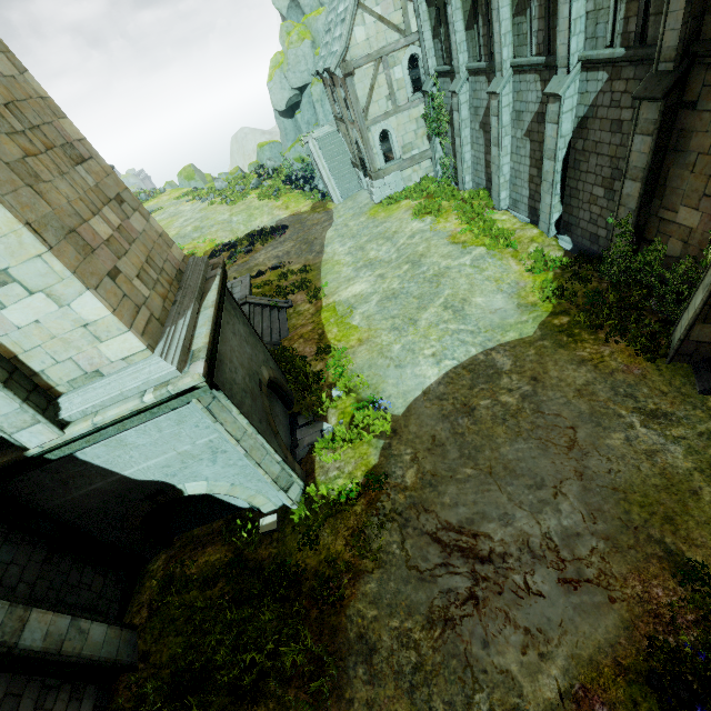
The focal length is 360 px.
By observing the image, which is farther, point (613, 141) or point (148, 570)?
point (613, 141)

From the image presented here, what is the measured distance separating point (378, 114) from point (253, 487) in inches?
846

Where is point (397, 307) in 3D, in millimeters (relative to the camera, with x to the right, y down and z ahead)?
(1632, -1894, 13930)

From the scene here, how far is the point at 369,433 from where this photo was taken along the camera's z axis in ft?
33.4

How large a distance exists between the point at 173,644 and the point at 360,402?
283 inches

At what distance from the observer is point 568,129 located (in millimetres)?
11984

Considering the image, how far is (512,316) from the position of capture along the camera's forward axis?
476 inches

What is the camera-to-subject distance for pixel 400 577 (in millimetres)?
7418

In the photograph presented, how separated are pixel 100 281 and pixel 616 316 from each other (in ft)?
41.2

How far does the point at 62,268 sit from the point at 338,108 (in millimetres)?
25627

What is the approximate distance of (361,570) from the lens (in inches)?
299

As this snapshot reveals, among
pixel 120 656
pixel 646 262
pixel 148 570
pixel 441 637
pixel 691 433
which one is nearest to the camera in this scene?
pixel 441 637

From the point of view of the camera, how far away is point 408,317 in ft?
43.4

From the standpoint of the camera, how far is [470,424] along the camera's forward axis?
961 cm

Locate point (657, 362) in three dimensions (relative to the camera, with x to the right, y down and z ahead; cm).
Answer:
(781, 19, 920)

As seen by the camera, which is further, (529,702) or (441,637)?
(441,637)

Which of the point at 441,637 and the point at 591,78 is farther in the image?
the point at 591,78

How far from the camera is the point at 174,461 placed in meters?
7.46

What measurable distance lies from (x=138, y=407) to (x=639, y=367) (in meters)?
11.6

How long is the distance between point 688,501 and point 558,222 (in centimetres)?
1087

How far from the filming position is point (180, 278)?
27.7ft

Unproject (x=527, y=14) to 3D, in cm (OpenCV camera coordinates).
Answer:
(587, -1165, 1216)

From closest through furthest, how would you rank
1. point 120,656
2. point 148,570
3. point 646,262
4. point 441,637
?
1. point 441,637
2. point 120,656
3. point 148,570
4. point 646,262
